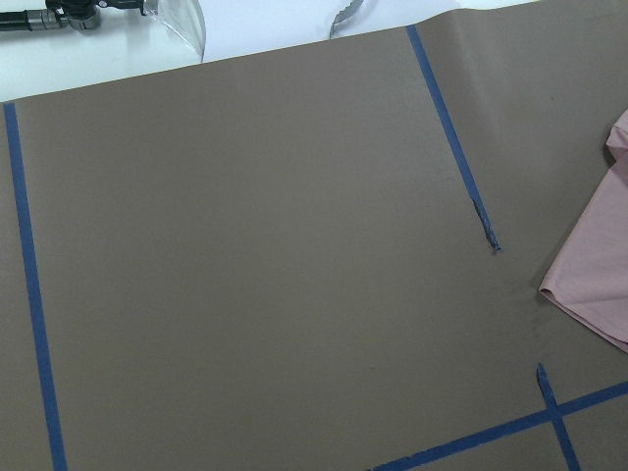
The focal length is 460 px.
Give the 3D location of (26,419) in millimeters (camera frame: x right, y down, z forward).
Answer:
(-227, 143, 357)

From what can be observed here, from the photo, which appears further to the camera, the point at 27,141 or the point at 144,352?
the point at 27,141

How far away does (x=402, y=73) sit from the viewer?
1.520ft

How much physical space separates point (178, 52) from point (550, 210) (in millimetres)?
453

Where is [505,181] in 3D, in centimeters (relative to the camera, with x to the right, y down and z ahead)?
(18.6, -5.6, 44.4)

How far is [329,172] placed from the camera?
1.412ft

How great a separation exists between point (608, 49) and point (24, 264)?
621 millimetres

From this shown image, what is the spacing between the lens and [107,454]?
1.171ft

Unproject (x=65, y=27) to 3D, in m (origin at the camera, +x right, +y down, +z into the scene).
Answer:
(-0.299, -0.252, 0.545)

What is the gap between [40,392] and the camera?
1.192ft

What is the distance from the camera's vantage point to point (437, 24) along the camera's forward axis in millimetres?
481

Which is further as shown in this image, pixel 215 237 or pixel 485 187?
pixel 485 187

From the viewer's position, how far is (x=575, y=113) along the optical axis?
0.470 m

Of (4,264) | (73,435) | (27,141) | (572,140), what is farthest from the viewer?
(572,140)

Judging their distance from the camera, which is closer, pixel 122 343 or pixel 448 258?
pixel 122 343

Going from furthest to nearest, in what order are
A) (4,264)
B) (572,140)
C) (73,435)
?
(572,140) → (4,264) → (73,435)

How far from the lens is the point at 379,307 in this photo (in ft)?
1.325

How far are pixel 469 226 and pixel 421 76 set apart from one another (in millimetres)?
162

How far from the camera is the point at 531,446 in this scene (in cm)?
38.6

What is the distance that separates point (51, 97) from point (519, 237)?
1.502ft

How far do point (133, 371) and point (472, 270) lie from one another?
0.307m

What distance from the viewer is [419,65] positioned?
1.533ft

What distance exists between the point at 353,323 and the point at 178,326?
0.150m
